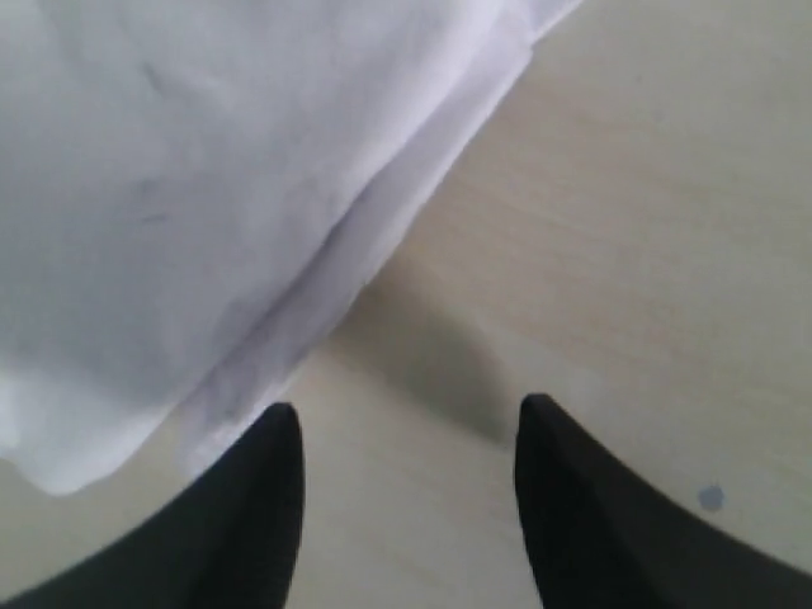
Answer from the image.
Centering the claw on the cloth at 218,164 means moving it 4.4 cm to the left and 4.8 cm up.
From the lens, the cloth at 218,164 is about 14.6 cm away.
